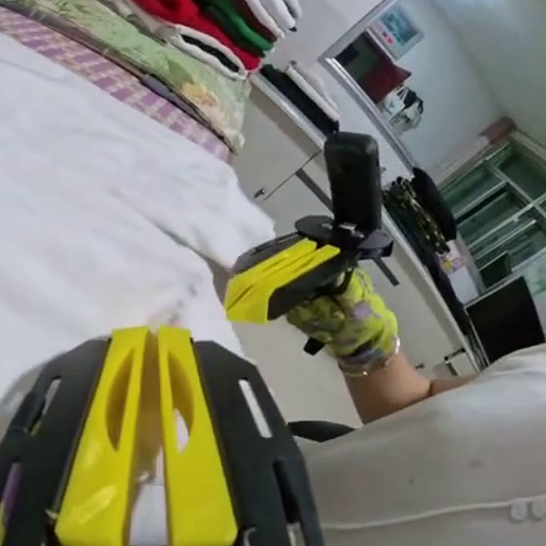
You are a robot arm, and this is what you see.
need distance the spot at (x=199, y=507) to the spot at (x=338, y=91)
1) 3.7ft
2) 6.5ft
2)
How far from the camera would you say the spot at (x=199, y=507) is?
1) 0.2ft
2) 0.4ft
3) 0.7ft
1)
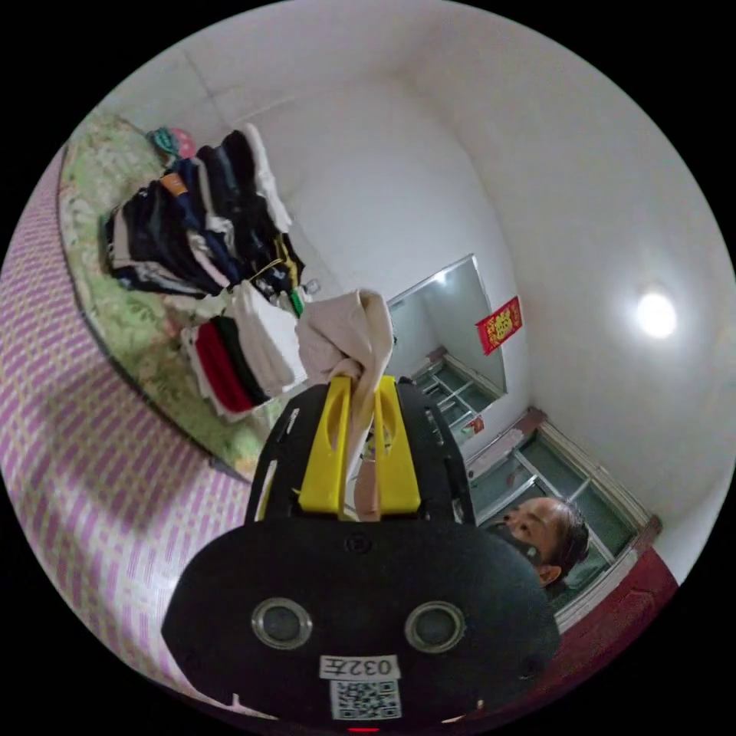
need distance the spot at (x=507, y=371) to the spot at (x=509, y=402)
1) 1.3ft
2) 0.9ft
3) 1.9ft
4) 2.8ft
3)
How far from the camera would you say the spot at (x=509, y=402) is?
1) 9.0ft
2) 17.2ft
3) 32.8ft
1)
